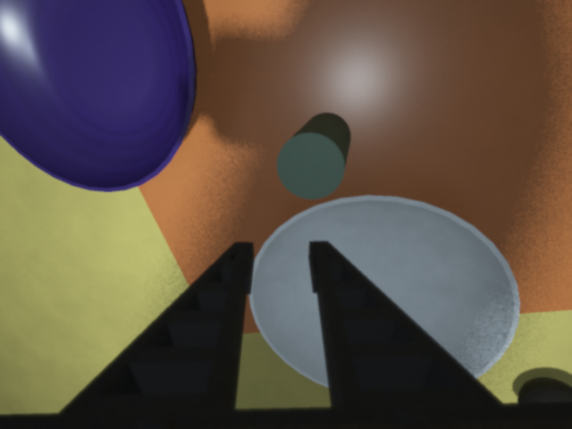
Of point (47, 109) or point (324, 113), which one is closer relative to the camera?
point (324, 113)

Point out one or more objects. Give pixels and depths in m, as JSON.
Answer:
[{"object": "cylinder", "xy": [315, 156], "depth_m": 0.140}, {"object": "bowl", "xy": [403, 264], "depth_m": 0.224}, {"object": "ball", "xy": [544, 391], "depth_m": 0.222}]

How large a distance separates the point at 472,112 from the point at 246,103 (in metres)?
0.14

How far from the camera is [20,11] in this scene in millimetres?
201

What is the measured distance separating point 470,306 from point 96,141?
0.960ft

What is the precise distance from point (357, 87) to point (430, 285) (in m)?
0.15

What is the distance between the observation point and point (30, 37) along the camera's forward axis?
21.0 centimetres

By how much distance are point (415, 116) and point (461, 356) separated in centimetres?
17.1

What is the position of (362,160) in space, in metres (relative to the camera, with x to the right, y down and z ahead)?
(0.050, -0.035, 0.203)

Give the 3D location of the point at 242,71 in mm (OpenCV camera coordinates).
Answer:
(-27, -90, 196)

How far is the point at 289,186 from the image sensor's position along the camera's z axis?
149mm

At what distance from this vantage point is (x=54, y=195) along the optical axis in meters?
0.28

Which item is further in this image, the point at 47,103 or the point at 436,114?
the point at 47,103

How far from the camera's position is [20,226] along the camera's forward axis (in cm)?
30.7

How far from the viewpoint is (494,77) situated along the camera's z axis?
6.61 inches

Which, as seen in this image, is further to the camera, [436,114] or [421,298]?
[421,298]

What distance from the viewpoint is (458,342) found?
224 mm

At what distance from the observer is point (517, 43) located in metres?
0.16
